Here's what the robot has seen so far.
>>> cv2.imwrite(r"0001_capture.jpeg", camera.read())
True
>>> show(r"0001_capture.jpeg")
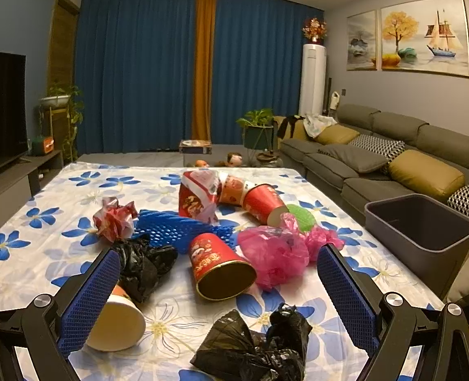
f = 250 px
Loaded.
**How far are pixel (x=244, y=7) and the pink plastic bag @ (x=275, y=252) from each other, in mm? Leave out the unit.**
3746

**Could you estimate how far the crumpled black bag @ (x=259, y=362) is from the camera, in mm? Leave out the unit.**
174

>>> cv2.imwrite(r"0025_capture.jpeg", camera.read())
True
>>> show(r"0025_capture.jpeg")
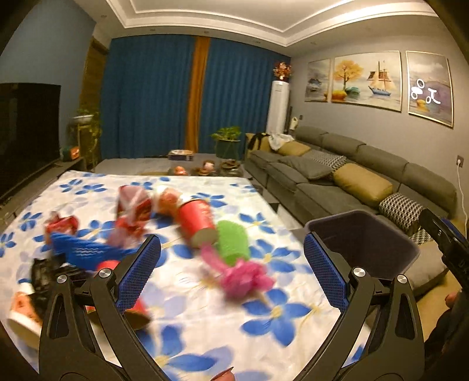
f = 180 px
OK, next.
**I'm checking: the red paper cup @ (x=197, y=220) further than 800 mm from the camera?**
Nope.

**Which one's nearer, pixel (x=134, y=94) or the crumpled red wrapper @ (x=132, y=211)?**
crumpled red wrapper @ (x=132, y=211)

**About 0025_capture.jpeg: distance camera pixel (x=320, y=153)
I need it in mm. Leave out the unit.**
2081

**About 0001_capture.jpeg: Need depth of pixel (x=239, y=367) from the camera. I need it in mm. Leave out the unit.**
181

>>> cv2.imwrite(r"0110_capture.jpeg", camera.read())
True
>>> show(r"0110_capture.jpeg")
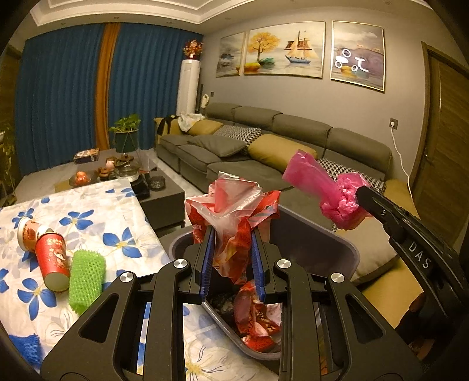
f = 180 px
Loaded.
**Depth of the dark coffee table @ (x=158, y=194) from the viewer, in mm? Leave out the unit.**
925

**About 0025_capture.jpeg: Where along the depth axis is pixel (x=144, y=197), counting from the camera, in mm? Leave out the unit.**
301

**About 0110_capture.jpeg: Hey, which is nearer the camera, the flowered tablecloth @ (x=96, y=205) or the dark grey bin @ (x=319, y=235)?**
dark grey bin

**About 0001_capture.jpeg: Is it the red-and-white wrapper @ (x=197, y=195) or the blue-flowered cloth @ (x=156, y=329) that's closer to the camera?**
blue-flowered cloth

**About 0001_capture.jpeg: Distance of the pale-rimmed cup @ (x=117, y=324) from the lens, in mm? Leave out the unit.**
199

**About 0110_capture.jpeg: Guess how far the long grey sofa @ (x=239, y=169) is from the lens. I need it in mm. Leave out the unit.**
1470

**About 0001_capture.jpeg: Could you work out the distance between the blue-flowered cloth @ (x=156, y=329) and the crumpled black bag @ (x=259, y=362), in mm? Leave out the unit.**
133

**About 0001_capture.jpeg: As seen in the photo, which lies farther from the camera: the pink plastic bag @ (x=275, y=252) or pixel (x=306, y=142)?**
pixel (x=306, y=142)

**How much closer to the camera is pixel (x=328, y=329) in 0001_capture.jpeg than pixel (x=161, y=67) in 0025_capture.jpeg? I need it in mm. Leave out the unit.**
2277

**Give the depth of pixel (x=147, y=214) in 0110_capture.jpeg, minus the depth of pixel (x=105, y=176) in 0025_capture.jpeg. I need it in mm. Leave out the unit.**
330

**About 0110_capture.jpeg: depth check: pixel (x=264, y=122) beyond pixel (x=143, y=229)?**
Yep.

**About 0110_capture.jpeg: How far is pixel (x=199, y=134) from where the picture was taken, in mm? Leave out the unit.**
2277

